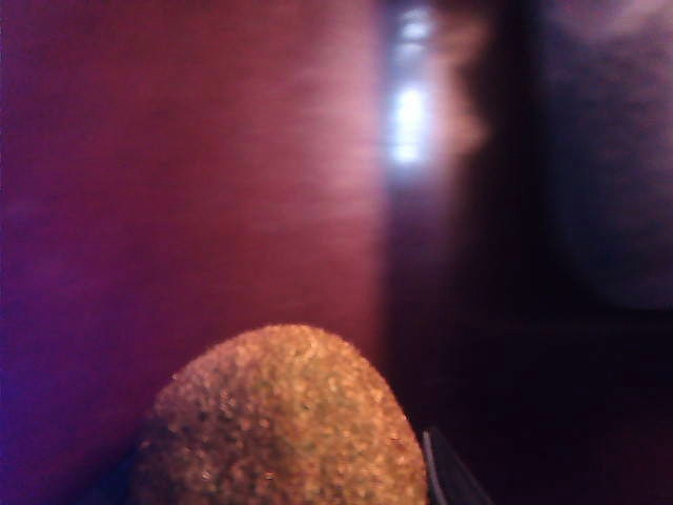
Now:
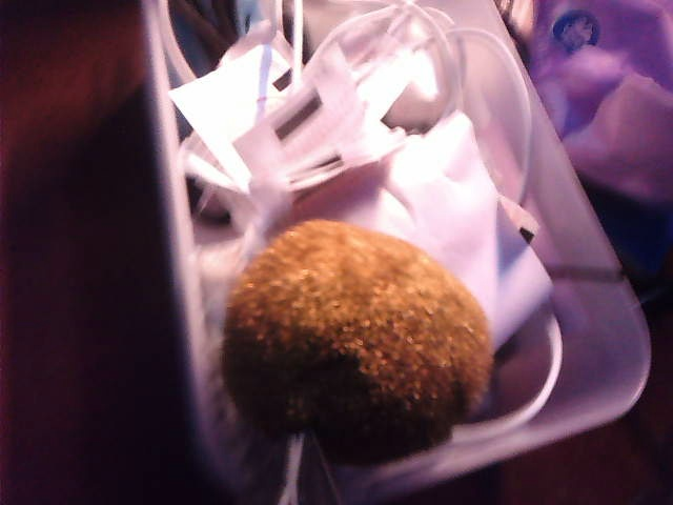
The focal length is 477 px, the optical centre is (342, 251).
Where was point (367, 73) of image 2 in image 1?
out of view
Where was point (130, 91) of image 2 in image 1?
out of view
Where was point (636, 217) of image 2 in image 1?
out of view
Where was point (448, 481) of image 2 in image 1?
out of view
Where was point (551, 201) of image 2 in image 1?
out of view
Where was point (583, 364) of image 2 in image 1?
out of view
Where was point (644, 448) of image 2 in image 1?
out of view
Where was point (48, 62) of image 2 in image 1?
out of view
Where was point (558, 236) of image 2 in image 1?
out of view
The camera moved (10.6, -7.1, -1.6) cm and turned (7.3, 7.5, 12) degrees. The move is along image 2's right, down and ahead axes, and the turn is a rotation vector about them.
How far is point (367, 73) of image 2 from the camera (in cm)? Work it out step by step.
Match in image 1: out of view, so can't triangulate
Depth ≈ 22.6 cm
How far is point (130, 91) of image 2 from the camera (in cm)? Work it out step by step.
Match in image 1: out of view, so can't triangulate
Depth ≈ 24.3 cm
